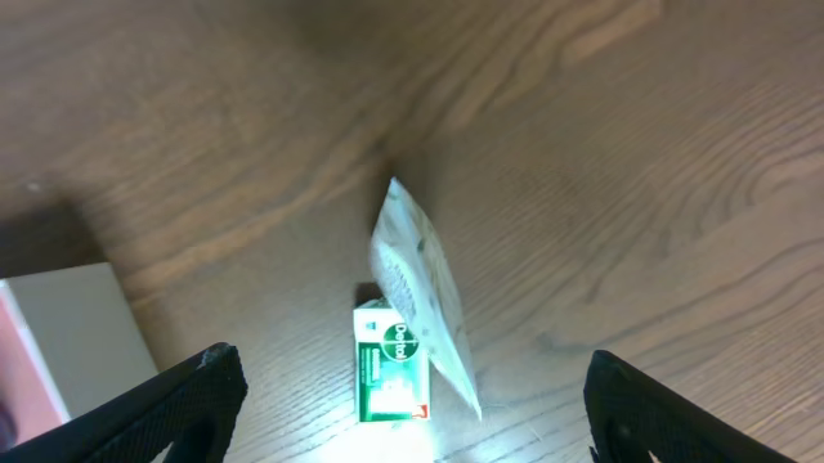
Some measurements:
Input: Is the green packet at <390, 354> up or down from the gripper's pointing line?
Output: Down
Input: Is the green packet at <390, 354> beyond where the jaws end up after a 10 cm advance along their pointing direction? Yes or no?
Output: Yes
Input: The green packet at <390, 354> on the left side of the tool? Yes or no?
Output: Yes
